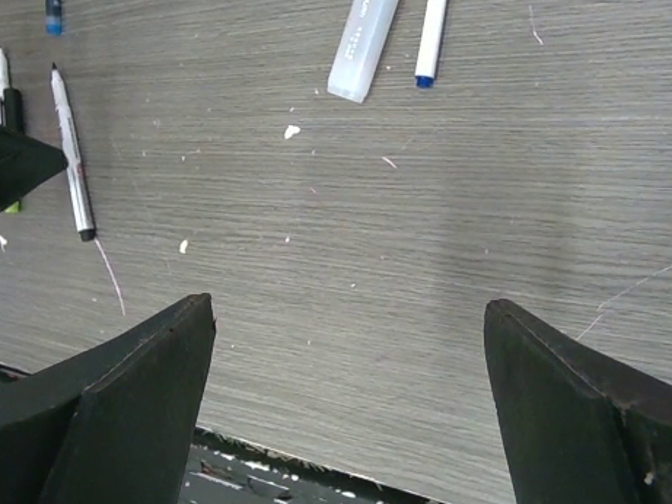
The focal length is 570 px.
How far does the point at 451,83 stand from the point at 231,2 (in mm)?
154

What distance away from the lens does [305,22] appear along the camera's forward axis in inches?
12.85

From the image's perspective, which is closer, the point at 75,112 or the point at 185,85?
the point at 185,85

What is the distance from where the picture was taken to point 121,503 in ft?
0.312

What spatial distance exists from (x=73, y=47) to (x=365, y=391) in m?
0.321

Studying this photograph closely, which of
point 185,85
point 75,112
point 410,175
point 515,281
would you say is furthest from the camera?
point 75,112

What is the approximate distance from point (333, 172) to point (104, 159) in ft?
0.601

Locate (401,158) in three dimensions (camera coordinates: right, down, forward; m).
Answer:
(0.035, -0.050, 0.302)

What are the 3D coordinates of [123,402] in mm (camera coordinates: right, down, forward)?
(-35, 25, 95)

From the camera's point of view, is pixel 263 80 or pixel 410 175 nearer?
pixel 410 175

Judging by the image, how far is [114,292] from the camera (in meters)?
0.406

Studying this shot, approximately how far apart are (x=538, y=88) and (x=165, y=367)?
226mm

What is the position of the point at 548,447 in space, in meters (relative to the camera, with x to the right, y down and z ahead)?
(0.038, 0.035, 0.101)

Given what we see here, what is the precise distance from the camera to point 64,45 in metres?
0.421

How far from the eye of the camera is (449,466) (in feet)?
0.974

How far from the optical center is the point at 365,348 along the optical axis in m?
0.317

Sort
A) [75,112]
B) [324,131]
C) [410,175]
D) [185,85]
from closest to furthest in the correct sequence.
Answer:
[410,175] → [324,131] → [185,85] → [75,112]

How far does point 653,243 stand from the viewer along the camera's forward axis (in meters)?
0.249

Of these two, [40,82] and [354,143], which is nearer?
[354,143]

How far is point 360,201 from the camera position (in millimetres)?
314

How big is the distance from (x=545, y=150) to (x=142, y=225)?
0.263 metres

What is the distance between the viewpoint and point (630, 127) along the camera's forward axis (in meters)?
0.251

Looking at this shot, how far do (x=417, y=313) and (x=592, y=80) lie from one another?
0.465 ft
